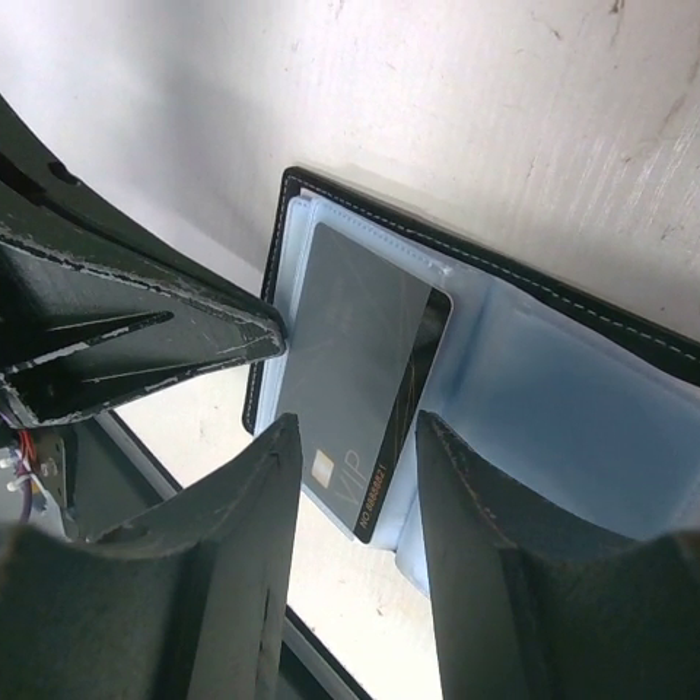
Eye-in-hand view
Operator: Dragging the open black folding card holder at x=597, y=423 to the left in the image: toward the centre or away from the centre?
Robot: toward the centre
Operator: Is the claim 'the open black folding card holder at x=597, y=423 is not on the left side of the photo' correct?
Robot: yes
